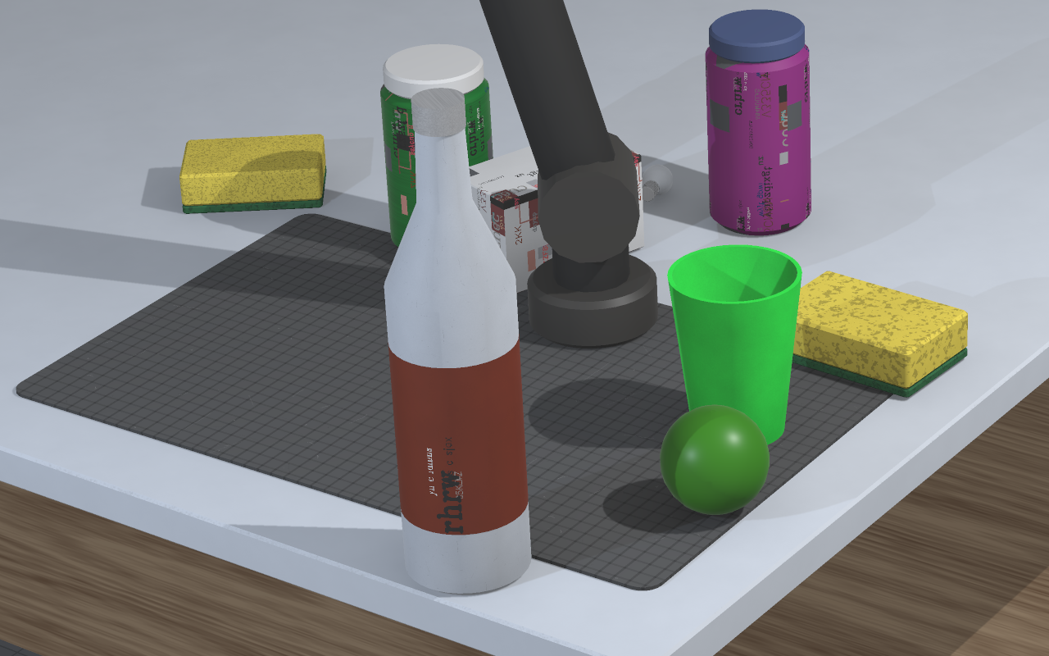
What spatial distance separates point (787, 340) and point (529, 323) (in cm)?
25.6

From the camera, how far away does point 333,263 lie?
245.5 cm

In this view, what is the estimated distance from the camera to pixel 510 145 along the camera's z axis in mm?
2630

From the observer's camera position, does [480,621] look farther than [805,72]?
No

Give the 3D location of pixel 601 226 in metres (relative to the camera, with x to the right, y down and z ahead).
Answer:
(0.051, -0.067, 2.281)

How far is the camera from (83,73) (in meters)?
2.801

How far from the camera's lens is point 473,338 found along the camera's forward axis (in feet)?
6.463

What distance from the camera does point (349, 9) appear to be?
2.898m

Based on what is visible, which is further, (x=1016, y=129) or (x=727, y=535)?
(x=1016, y=129)

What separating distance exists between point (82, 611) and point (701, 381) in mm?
1231

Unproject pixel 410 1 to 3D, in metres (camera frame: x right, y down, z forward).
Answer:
(-0.096, -0.274, 2.907)

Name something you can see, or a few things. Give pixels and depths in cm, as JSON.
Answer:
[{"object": "sponge", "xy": [253, 174], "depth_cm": 253.3}, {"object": "bottle", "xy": [456, 374], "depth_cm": 197.8}]

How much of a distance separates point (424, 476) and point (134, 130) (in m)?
0.758

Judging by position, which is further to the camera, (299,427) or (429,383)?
(299,427)

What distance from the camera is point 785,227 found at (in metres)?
2.461

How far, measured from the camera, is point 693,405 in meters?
2.184

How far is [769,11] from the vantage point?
2.451 m

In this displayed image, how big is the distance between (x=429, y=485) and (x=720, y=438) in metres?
0.184
